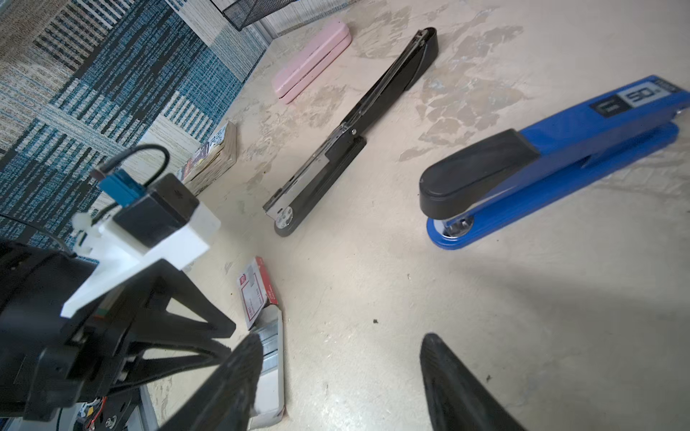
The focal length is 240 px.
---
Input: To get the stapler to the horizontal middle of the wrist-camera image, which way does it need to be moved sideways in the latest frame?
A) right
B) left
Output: B
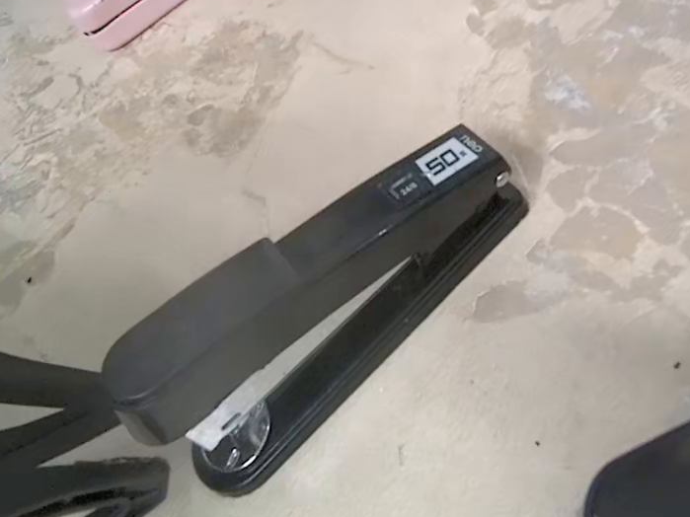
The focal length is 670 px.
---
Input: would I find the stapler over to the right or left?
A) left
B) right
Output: A
